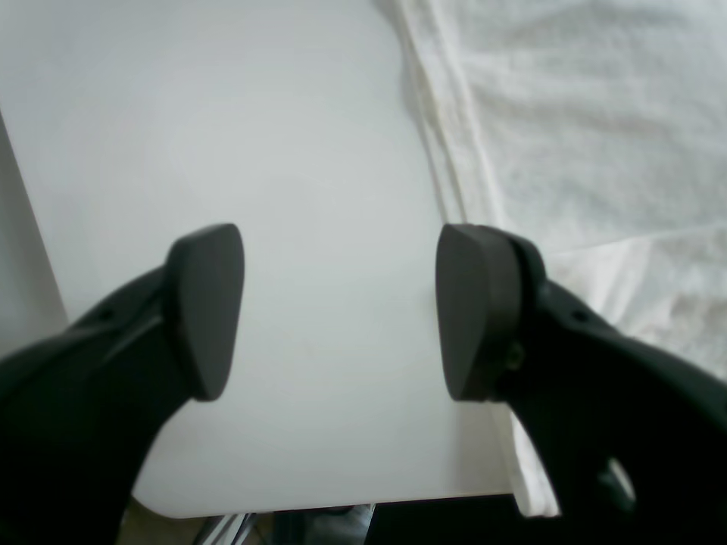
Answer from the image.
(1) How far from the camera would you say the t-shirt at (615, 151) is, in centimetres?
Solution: 20.6 centimetres
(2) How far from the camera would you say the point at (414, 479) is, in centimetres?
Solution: 25.9 centimetres
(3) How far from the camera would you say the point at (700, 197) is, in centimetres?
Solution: 19.9 centimetres
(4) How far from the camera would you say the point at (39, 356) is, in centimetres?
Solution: 6.0 centimetres
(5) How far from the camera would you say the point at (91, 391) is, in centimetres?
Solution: 6.5 centimetres
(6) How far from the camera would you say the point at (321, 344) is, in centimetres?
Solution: 26.4 centimetres
